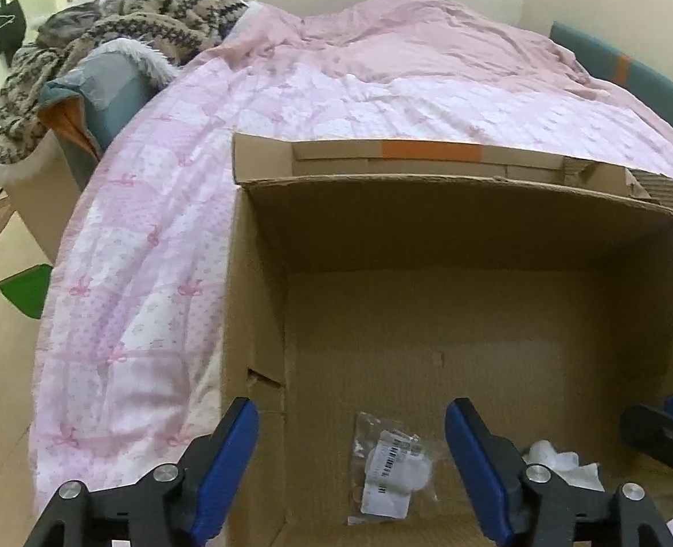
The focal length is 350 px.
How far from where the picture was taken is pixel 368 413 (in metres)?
0.212

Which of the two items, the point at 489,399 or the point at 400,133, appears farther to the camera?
the point at 400,133

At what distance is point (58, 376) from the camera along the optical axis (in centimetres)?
22.1

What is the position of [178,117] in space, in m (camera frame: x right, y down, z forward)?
(-0.216, -0.218, 0.417)

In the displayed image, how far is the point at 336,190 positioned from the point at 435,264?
110 mm

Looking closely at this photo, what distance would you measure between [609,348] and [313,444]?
23.9 centimetres

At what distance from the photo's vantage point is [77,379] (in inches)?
8.93

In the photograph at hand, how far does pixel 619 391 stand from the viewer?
0.201 metres

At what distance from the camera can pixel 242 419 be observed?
9.7 centimetres

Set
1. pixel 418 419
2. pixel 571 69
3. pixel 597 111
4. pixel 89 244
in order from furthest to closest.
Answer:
pixel 571 69, pixel 597 111, pixel 89 244, pixel 418 419

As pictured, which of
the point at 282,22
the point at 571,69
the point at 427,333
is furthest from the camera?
the point at 282,22

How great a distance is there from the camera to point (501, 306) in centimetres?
23.5

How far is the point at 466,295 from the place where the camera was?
0.784ft

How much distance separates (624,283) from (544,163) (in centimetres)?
15.6

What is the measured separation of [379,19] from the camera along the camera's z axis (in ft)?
3.503

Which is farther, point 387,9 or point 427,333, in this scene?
point 387,9

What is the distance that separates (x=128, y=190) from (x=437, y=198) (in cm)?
31.5

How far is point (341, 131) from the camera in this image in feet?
1.655

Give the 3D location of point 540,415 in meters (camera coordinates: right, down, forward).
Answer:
(0.142, 0.096, 0.201)

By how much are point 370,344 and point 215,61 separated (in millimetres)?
674

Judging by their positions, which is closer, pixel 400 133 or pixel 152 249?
pixel 152 249

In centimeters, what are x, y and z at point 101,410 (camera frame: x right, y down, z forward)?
(-19.2, 10.4, 22.3)

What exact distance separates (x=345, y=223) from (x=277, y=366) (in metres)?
0.094
